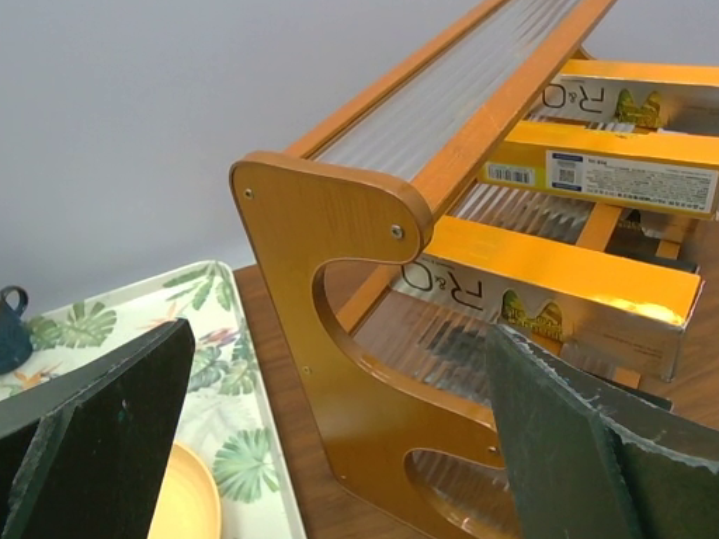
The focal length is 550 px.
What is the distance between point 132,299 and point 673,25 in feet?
2.621

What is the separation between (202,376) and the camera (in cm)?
56.7

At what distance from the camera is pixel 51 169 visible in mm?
614

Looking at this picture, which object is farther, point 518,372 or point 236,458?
point 236,458

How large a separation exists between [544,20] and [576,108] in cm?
16.4

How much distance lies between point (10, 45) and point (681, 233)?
0.711 m

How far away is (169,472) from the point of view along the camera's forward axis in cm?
47.5

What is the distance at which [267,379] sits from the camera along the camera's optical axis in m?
0.559

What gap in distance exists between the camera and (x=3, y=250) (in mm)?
654

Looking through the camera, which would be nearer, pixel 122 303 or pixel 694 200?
pixel 694 200

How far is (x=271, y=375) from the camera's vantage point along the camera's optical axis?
0.562 m

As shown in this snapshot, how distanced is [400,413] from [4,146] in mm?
533

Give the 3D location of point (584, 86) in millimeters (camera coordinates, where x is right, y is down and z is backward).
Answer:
(218, -177, -517)

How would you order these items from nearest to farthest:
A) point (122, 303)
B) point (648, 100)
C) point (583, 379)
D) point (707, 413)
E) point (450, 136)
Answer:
1. point (583, 379)
2. point (450, 136)
3. point (707, 413)
4. point (648, 100)
5. point (122, 303)

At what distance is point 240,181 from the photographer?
268 millimetres

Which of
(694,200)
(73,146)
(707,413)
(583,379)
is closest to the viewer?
(583,379)

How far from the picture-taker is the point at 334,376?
33.7cm

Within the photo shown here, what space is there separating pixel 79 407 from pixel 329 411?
0.965 feet

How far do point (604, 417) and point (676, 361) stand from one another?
0.786ft

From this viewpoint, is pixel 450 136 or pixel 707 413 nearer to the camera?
pixel 450 136

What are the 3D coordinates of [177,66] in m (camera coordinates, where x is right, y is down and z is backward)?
(-0.197, -0.220, -0.585)

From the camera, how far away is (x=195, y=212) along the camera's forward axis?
2.266 ft

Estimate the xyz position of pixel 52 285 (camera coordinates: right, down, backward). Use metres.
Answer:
(-0.390, 0.020, -0.698)
